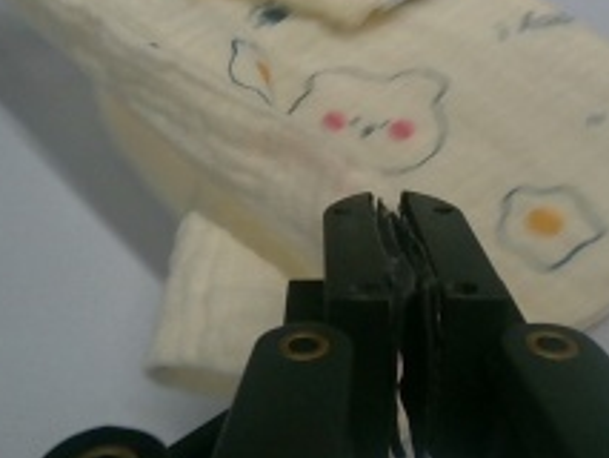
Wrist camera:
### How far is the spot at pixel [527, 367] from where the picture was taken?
approx. 2.6 inches

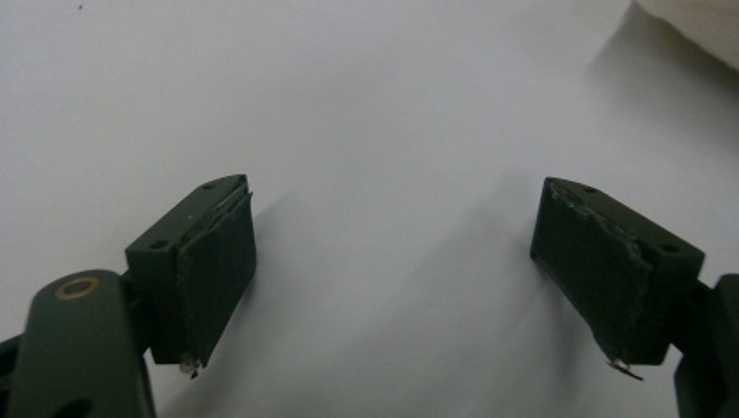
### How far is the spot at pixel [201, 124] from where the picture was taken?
approx. 4.9 inches

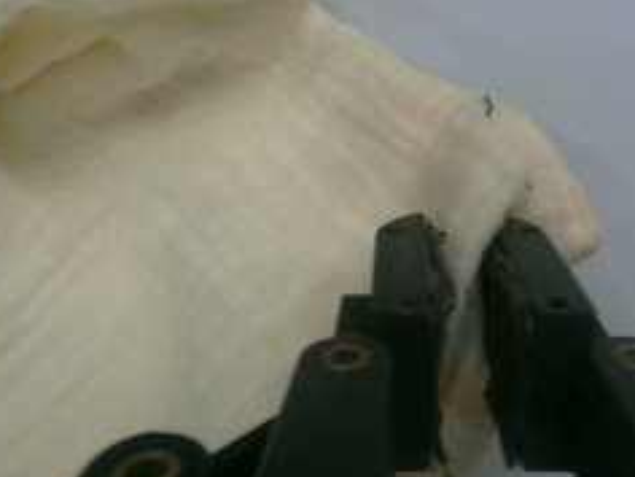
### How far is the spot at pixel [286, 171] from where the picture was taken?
approx. 5.8 inches

